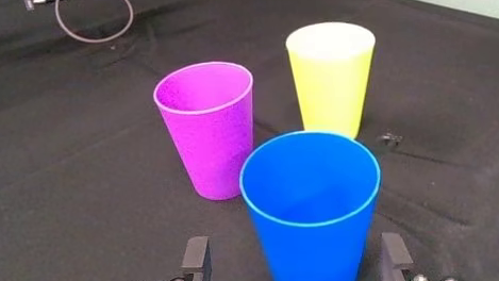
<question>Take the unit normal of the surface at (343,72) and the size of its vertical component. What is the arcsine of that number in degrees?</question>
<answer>7</answer>
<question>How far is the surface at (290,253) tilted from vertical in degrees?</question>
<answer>8</answer>
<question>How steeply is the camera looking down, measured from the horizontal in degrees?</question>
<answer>37</answer>
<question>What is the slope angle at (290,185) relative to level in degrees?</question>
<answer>84</answer>
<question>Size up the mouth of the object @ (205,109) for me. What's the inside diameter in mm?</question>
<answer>59</answer>
